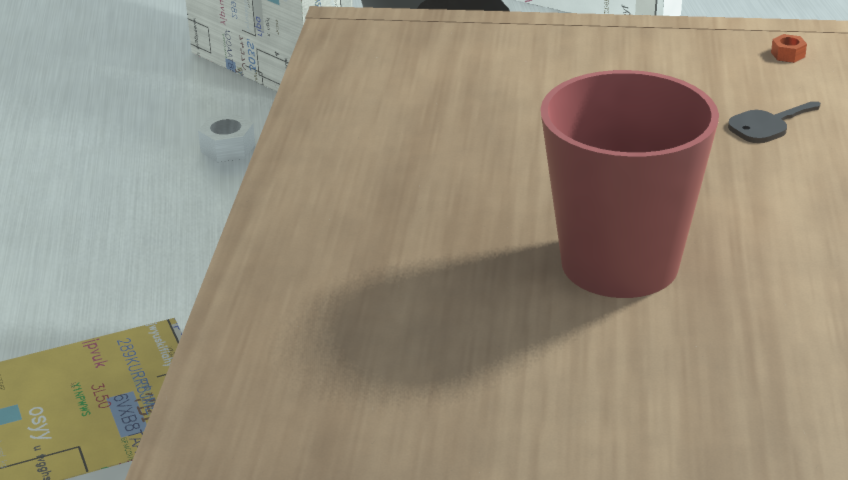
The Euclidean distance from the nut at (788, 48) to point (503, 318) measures 27.8 cm.
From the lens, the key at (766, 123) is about 76.0 cm away.
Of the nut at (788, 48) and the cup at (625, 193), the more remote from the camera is the nut.
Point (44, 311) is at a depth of 105.3 cm.
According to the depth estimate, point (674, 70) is 81.6 cm from the camera.
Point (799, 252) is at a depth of 67.1 cm.
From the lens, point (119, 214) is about 115.4 cm away.
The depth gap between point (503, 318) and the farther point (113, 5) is 82.8 cm.
